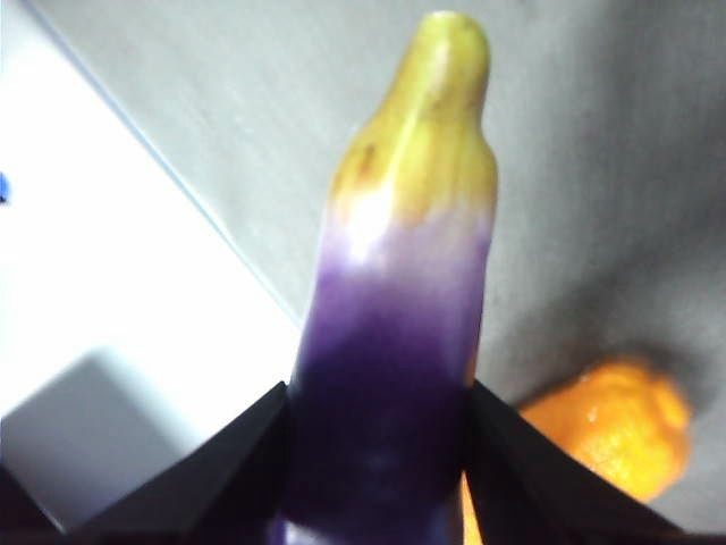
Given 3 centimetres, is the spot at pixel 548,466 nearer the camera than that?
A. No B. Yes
A
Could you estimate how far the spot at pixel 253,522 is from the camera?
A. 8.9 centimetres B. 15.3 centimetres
A
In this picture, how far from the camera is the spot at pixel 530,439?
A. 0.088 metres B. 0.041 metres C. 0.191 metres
A
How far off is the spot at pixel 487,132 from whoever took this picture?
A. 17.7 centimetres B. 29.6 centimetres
A
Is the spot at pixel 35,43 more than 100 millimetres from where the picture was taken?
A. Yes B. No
A
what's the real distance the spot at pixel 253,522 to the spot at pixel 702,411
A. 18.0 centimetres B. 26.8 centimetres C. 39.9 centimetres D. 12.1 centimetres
A
